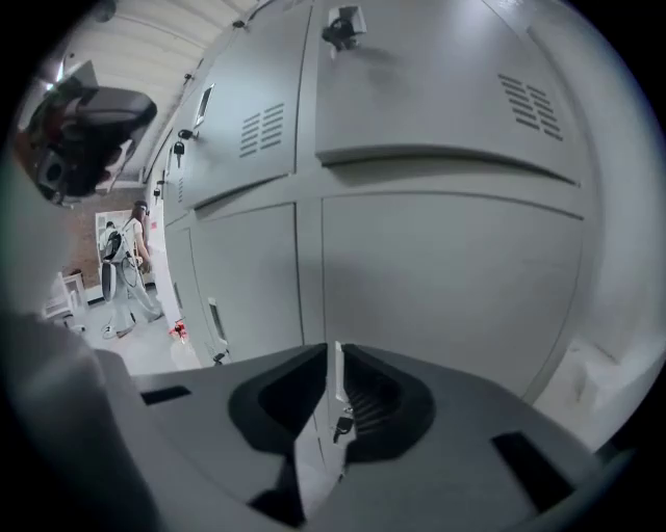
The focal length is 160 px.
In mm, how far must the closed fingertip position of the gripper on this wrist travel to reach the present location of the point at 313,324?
66

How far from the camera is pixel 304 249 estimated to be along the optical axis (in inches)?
6.07

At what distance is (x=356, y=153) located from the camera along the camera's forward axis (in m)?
0.107

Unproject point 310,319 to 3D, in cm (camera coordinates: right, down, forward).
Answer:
(-2.6, 6.1, 16.9)

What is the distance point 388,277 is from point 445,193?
3.18 inches

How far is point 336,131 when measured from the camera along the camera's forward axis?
103 millimetres

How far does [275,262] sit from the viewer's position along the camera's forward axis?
0.172 m

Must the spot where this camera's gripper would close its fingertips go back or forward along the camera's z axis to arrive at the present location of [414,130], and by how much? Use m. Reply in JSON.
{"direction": "back", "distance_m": 0.021}

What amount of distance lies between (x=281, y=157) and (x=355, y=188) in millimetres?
91

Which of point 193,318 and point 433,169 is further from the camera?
point 193,318

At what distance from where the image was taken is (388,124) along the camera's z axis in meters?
0.090

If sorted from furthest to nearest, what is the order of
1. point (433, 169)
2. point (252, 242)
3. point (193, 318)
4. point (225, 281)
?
1. point (193, 318)
2. point (225, 281)
3. point (252, 242)
4. point (433, 169)

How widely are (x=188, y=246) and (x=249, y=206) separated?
0.234 meters

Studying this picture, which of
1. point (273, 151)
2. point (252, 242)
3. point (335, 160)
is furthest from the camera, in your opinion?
point (252, 242)

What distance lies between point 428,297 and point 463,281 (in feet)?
0.104

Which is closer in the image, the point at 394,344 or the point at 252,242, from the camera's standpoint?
the point at 394,344

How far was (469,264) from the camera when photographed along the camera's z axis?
0.328ft

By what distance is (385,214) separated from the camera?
0.119 meters

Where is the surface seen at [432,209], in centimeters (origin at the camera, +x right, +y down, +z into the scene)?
(7.4, -4.3, 10.4)

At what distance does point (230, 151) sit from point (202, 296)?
29.2 cm

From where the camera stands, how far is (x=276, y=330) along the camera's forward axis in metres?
0.197

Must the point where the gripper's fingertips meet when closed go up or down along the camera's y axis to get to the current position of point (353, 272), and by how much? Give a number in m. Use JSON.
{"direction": "up", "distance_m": 0.046}

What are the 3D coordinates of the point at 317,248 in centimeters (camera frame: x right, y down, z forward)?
(-1.6, -1.6, 14.8)

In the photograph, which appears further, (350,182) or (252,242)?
(252,242)

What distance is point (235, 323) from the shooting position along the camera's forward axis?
0.239m

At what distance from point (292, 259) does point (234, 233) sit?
10.5 centimetres

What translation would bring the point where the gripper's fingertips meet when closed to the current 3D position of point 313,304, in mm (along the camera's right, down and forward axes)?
(-15, -11, 57)
